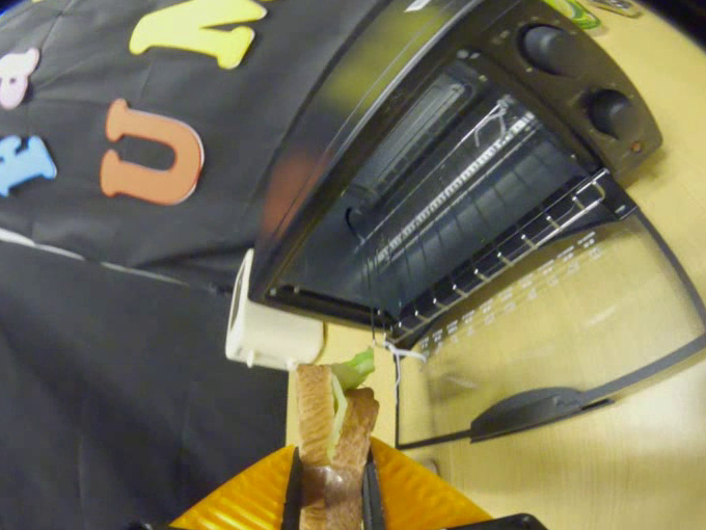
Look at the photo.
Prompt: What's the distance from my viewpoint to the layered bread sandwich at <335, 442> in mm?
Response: 113 millimeters

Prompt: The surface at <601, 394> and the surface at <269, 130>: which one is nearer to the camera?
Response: the surface at <601, 394>

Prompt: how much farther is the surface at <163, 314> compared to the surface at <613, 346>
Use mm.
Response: 682 millimeters

